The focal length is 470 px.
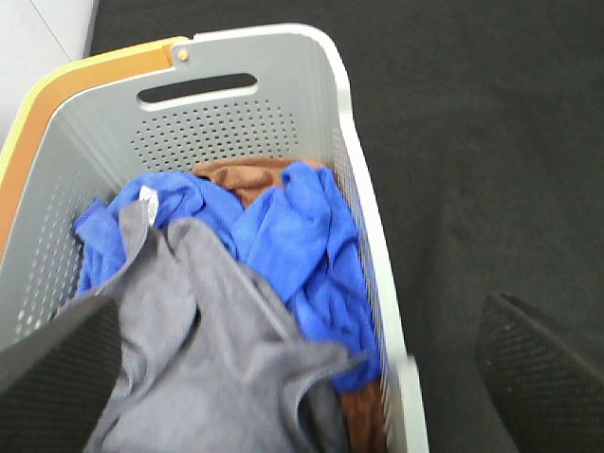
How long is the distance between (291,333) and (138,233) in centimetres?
15.3

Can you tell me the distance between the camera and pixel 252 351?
343 mm

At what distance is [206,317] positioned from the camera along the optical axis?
0.362 m

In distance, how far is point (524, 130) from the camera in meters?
0.540

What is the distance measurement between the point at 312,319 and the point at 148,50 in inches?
10.53

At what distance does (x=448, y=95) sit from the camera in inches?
22.93

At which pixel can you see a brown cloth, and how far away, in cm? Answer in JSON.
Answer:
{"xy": [246, 176], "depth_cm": 50.3}

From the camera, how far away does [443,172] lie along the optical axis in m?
0.525

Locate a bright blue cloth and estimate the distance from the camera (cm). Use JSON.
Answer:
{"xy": [292, 244], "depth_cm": 40.9}

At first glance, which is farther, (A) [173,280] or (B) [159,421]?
(A) [173,280]

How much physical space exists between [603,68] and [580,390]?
625mm

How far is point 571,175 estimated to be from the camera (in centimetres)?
50.3

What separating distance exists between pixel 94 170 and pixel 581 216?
0.490m

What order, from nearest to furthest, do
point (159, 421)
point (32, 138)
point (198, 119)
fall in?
point (159, 421)
point (32, 138)
point (198, 119)

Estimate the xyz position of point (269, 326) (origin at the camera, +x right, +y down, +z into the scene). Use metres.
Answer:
(-0.025, 0.078, 0.369)

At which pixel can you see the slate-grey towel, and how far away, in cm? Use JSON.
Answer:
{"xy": [203, 350], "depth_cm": 35.6}

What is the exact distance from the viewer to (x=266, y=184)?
50.4 cm

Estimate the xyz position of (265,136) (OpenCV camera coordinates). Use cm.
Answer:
(-3.9, -9.6, 49.6)

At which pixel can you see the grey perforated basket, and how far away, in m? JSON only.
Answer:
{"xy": [349, 132], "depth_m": 0.370}

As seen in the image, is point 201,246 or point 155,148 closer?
point 201,246

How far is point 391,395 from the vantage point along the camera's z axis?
0.919 ft
